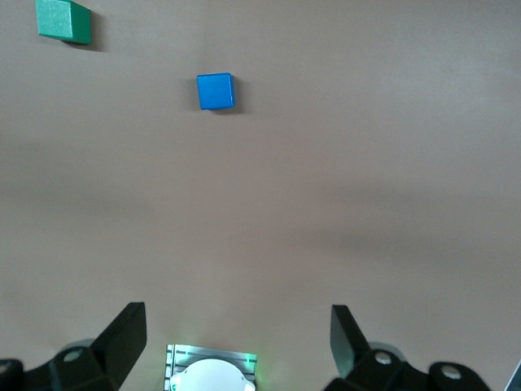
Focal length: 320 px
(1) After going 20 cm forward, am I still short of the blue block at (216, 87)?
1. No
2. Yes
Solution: 2.
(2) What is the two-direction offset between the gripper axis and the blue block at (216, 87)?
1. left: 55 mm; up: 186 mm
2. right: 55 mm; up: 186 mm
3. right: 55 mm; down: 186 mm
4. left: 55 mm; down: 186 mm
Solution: 1.
